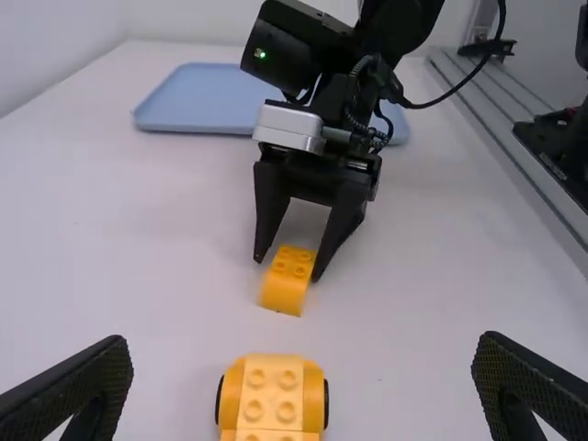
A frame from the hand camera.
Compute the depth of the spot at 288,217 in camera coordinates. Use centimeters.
35 cm
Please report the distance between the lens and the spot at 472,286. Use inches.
12 in
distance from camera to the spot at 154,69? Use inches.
26 in
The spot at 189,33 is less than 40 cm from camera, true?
No
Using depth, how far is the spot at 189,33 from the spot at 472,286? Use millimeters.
805 mm
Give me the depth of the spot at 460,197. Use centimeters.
40 cm
